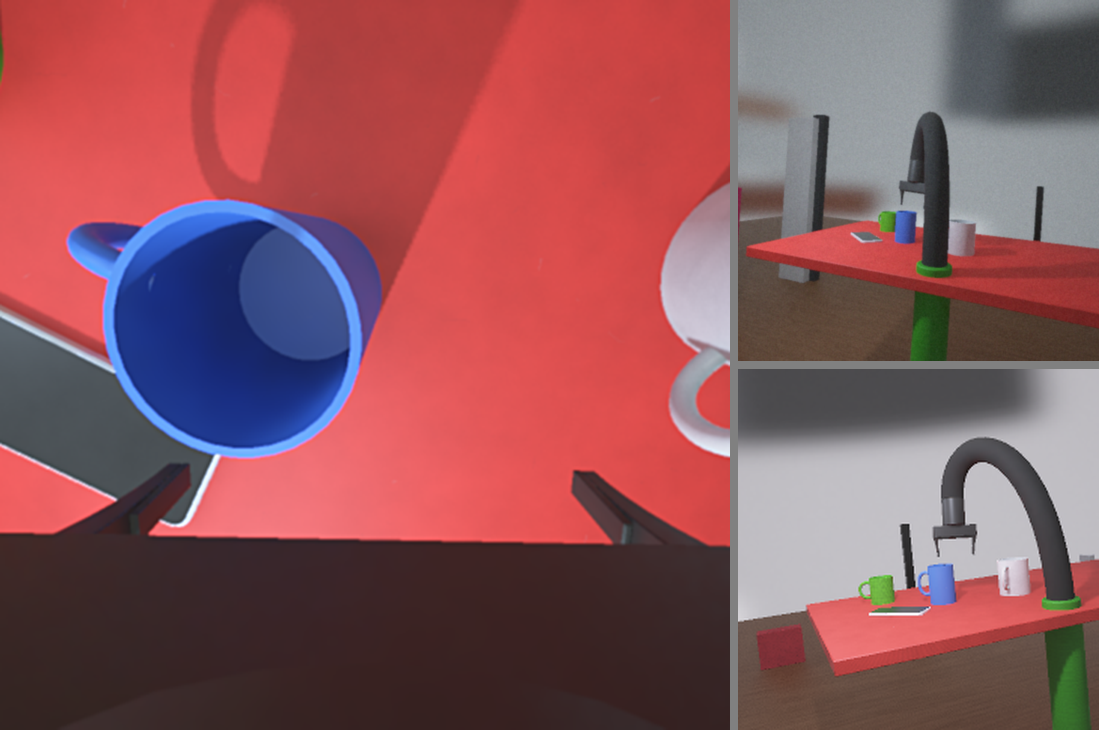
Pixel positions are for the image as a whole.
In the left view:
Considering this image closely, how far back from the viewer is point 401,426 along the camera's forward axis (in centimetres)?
25.4

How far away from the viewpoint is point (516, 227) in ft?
0.728

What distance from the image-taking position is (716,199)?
0.661 feet

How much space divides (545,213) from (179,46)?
0.603ft

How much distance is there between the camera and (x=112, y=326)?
13.7 cm

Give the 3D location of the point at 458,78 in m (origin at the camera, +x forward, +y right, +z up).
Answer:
(0.208, 0.042, 0.127)

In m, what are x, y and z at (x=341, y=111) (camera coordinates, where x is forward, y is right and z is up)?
(0.216, -0.010, 0.116)

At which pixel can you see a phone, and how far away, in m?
(55, 405), 0.260 m

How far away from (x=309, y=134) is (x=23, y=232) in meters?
0.155

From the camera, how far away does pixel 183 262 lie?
16.6cm

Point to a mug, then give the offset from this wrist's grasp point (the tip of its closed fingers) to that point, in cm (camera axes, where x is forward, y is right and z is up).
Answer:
(235,319), offset (11.1, -6.6, 4.9)

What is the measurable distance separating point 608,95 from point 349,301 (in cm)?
16.8

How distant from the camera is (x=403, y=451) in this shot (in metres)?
0.258

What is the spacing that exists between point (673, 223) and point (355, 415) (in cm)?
18.0

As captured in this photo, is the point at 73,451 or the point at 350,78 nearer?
the point at 350,78

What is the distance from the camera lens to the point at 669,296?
0.712 feet

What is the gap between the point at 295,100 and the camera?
21.6 centimetres
